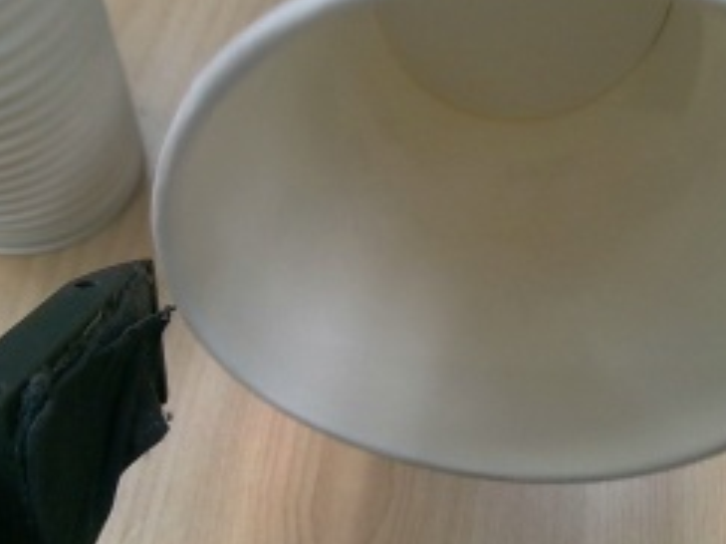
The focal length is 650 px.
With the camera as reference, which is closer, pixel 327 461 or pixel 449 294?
pixel 449 294

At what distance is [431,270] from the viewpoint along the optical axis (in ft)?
0.375

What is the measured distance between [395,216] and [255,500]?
0.353 feet

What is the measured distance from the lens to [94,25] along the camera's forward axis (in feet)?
0.518

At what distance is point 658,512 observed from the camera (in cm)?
19.8

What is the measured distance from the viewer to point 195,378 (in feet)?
0.639

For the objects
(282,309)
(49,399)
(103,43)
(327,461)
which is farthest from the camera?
(327,461)

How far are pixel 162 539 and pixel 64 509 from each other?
114 mm

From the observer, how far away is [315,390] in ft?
0.317

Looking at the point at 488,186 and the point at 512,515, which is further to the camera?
the point at 512,515

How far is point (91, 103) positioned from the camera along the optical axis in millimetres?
170

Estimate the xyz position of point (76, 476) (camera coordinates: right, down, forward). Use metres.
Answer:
(-0.034, 0.024, 0.076)

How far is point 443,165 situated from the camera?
10.9 centimetres

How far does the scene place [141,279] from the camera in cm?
9.4

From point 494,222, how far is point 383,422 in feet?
0.142

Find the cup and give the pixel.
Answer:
[530, 210]

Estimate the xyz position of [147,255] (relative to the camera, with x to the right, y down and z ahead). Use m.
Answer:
(-0.069, -0.005, 0.208)

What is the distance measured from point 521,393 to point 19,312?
159 millimetres
